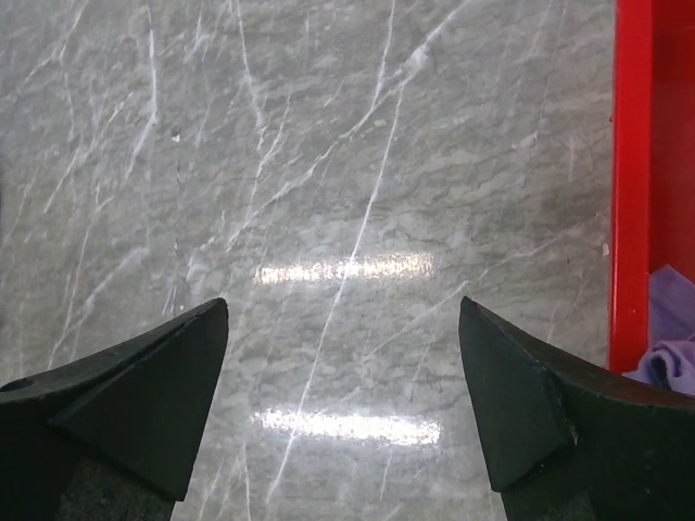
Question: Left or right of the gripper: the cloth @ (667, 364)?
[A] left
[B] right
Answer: B

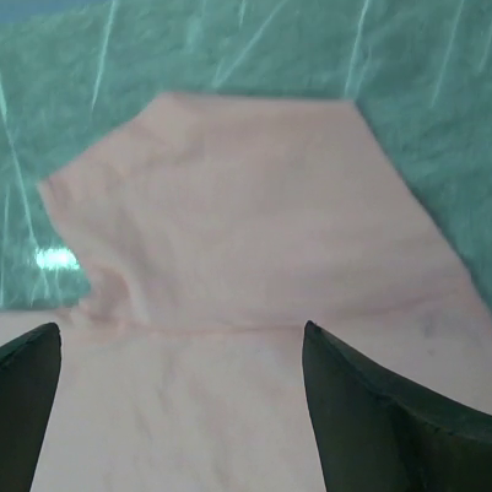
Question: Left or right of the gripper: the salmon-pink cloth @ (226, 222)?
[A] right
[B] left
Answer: A

